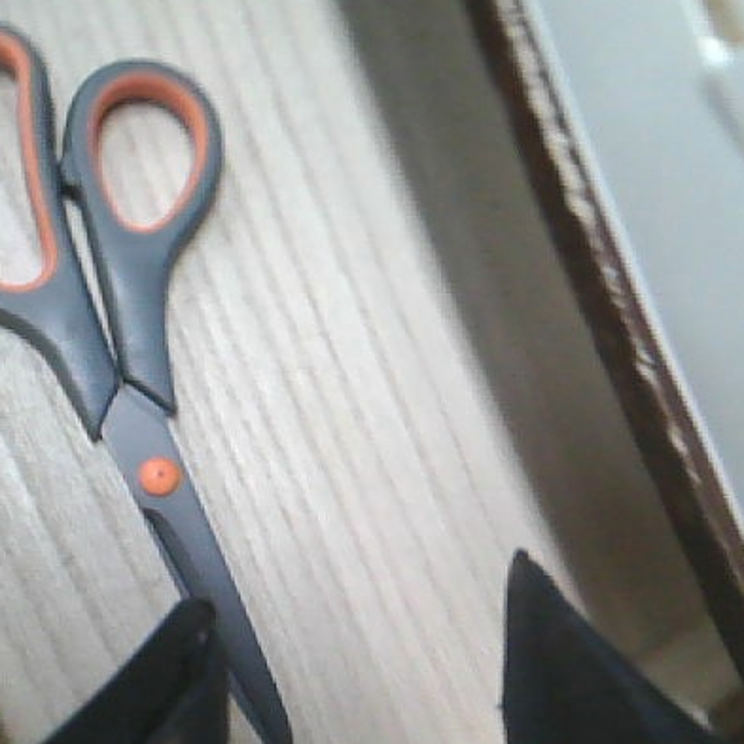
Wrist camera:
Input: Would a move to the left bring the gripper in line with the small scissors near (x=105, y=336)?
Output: yes
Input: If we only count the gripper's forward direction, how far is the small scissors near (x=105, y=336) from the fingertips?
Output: 4.9 inches
